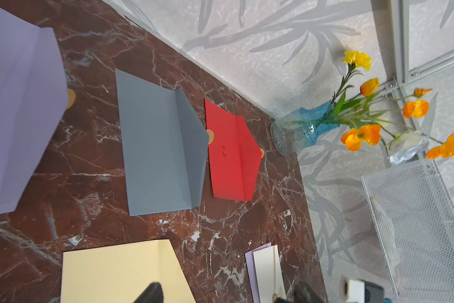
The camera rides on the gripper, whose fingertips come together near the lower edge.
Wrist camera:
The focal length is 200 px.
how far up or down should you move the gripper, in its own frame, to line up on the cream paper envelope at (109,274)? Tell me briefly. Shift 119 mm down.
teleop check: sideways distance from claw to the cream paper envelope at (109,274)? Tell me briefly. Just about 144 mm left.
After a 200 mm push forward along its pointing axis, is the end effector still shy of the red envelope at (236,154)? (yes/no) yes
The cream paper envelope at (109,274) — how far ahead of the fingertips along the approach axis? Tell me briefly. 106 mm in the pointing direction.
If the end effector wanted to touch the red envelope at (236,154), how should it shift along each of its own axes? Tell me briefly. It's 21 mm right, 92 mm down and 415 mm forward.
